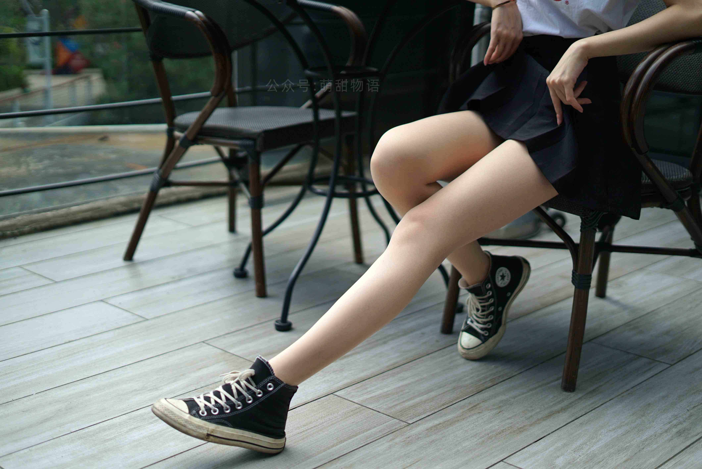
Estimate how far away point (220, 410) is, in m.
1.671
